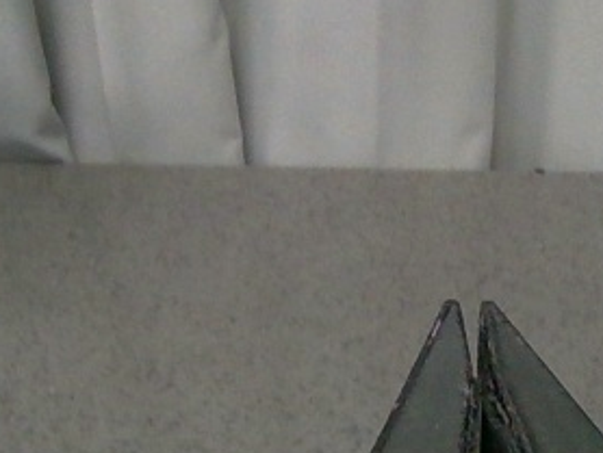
dist the surface at (40, 124) to the surface at (14, 107)? (Unit: mm) No need to be exact. Use a full sentence.
Answer: The estimated distance from the surface at (14, 107) to the surface at (40, 124) is 23 millimetres.
Quick one: depth of the surface at (83, 415)? (Unit: mm) No need to be exact. Use a full sentence.
Answer: By my estimate, the surface at (83, 415) is 485 millimetres from the camera.
Can you tell how far the surface at (588, 382) is from the camera? (Unit: mm) No need to be exact. Use a full sentence.
Answer: In this image, the depth of the surface at (588, 382) is roughly 474 millimetres.
From this vantage point, how far off is the surface at (40, 124)? (Unit: mm) No need to be exact. Use a full sentence.
Answer: The camera sees the surface at (40, 124) at a depth of 677 millimetres.
How much farther away does the surface at (14, 107) sit than the surface at (421, 272)? (Unit: mm) No need to be exact. Use a full sentence.
Answer: Compared with the surface at (421, 272), the surface at (14, 107) is farther from the lens by 104 millimetres.
What's the depth to the surface at (157, 1)? (Unit: mm) No need to be exact. Use a full sentence.
Answer: The camera's distance to the surface at (157, 1) comes out to 603 millimetres.
How far is it from the surface at (543, 7) over to the surface at (421, 272)? (Unit: mm) No need to be exact. Use a full sentence.
Answer: Measured in 3D, the distance from the surface at (543, 7) to the surface at (421, 272) is 205 millimetres.
depth from camera for the surface at (543, 7)
(Unit: mm) No need to be exact. Use a full sentence.
Answer: The distance between the lens and the surface at (543, 7) is 584 millimetres.
